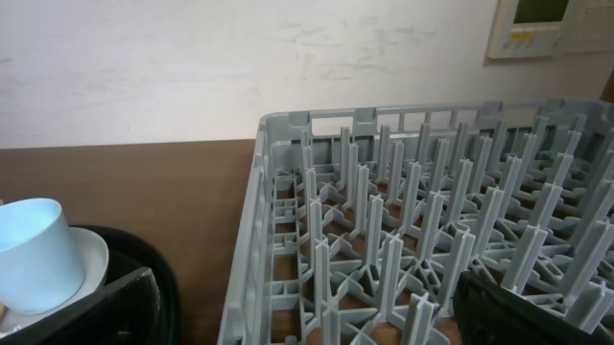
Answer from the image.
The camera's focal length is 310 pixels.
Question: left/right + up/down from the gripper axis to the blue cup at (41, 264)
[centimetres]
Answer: Left: 21.7 cm, then down: 10.4 cm

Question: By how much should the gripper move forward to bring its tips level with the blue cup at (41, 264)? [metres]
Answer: 0.125 m

